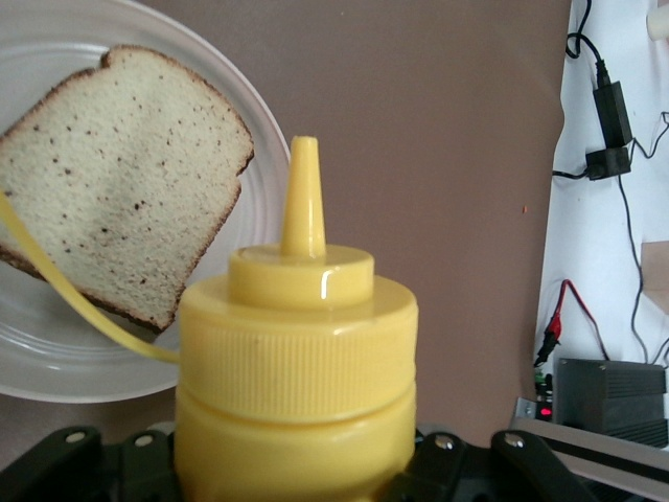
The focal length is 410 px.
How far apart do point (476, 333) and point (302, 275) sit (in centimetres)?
36.4

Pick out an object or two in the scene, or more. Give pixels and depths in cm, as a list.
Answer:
- bottle [298,356]: 7.7 cm
- bread [115,177]: 20.0 cm
- plate [63,366]: 18.5 cm

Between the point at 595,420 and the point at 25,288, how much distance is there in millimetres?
554

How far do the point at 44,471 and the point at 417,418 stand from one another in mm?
305

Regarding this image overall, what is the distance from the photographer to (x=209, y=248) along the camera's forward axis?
0.236 m

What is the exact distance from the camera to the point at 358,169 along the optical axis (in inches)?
12.82

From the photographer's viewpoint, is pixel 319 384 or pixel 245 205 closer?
pixel 319 384

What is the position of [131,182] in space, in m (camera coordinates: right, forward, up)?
(-0.104, 0.204, 0.036)

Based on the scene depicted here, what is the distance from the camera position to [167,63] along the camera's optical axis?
0.219 meters

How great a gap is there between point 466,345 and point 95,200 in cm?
33.9

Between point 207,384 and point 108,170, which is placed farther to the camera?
point 108,170

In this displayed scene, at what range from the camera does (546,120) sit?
0.549 m

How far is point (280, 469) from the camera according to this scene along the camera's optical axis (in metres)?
0.078

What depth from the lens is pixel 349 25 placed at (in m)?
0.332

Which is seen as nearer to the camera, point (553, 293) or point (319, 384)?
point (319, 384)

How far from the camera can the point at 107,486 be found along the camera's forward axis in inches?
3.75

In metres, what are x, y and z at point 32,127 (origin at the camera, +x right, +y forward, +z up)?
(-0.137, 0.181, 0.057)

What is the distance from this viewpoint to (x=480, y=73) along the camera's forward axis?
1.484ft
